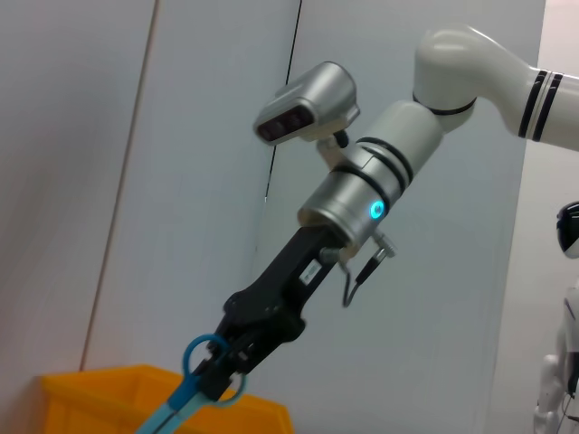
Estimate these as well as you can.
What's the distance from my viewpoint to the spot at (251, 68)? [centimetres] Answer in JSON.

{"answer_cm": 83.7}

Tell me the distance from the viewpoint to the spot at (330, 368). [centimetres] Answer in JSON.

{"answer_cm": 88.7}

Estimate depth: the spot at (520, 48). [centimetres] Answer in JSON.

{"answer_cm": 87.1}

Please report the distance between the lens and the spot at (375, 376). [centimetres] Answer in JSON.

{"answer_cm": 86.0}

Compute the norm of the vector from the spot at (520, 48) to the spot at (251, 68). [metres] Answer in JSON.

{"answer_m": 0.423}

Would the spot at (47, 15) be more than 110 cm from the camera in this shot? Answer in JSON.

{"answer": false}

